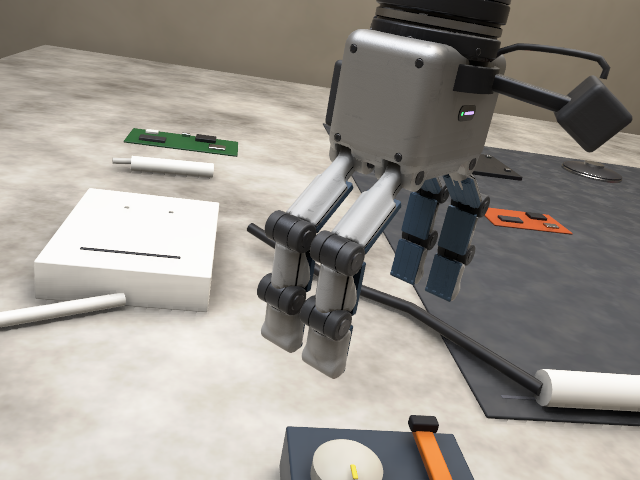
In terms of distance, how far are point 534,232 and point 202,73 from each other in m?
1.709

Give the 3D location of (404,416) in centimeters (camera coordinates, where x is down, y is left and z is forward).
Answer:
(18.1, -8.7, 59.2)

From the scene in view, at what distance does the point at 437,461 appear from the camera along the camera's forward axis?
1.500ft

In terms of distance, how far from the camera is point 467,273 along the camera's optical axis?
0.945 metres

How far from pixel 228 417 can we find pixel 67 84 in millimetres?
1574

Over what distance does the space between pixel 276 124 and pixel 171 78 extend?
0.673 meters

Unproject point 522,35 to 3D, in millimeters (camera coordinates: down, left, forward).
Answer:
(-985, -975, 2784)

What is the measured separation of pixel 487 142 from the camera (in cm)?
207.2

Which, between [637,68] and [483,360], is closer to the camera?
[483,360]

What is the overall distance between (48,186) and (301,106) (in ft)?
4.100

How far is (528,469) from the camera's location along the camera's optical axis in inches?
21.68

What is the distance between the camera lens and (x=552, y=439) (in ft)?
1.961

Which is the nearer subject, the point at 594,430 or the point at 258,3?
the point at 594,430

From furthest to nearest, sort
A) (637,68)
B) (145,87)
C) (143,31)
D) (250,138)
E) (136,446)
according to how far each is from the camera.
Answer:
(637,68) > (143,31) > (145,87) > (250,138) > (136,446)

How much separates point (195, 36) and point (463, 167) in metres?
2.538

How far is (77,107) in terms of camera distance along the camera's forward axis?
1552 millimetres

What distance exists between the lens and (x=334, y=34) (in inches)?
105.48

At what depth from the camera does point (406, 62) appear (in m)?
0.253

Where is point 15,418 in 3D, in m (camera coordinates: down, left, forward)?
(0.155, 0.265, 0.503)

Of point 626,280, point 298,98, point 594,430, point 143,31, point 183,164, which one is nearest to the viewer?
point 594,430

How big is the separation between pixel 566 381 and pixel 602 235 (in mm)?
742

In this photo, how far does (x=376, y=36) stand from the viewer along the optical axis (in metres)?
0.262

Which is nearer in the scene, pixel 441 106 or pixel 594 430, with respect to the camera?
pixel 441 106
